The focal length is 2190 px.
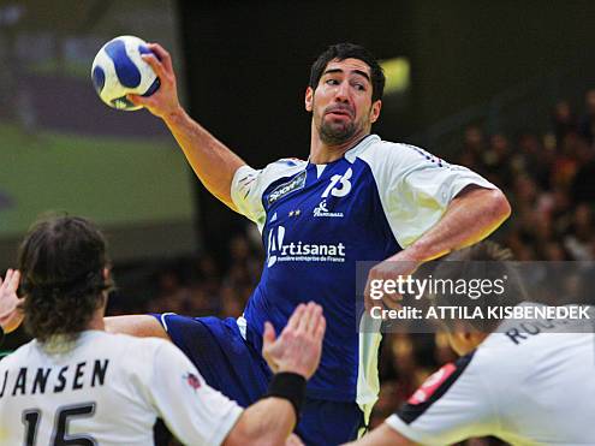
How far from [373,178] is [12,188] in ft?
85.4

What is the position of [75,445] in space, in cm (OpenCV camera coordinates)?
(-83, 83, 813)

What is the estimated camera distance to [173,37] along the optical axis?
3962cm

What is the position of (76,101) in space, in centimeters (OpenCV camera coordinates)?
(-385, -211, 3808)

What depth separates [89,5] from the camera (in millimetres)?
38144

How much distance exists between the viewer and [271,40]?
42592 millimetres

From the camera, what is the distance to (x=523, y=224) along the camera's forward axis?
28.2 metres

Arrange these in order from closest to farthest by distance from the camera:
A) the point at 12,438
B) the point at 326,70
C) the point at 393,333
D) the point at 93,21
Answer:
1. the point at 12,438
2. the point at 326,70
3. the point at 393,333
4. the point at 93,21

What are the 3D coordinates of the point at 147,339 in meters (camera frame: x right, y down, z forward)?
(-0.58, 0.45, 8.50)

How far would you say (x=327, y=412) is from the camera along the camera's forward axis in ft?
38.7

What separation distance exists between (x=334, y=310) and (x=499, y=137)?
70.9 feet

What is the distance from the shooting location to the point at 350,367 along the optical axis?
1184cm

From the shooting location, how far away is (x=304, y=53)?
42.1 meters

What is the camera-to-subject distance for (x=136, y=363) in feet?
26.9

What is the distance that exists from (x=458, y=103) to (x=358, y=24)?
2439 millimetres

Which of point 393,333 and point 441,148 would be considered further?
point 441,148

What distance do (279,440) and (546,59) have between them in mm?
32439

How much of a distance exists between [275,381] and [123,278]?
3139cm

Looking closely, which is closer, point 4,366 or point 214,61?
point 4,366

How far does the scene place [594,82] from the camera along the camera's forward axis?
1419 inches

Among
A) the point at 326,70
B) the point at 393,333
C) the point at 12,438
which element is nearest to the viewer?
the point at 12,438

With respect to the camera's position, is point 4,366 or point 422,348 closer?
point 4,366

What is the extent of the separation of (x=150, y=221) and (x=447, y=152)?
5.50 metres
